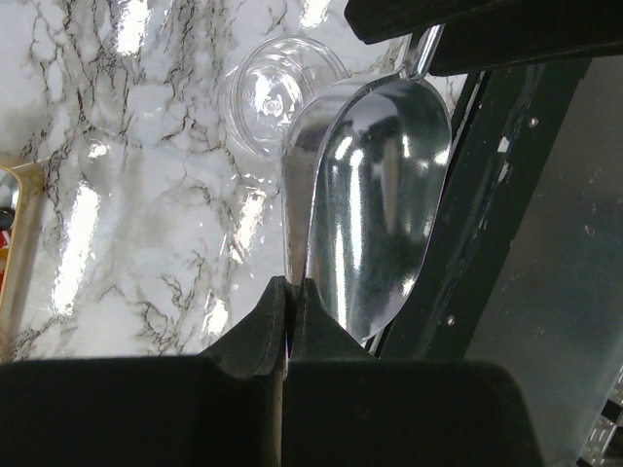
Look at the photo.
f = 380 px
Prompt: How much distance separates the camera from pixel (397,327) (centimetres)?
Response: 41.9 centimetres

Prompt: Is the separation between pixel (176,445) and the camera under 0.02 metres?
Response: No

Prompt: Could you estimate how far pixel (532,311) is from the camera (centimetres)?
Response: 50.4 centimetres

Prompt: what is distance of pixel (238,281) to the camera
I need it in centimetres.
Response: 33.2 centimetres

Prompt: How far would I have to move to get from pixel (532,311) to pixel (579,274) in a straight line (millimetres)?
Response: 92 millimetres

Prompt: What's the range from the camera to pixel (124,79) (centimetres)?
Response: 26.1 centimetres

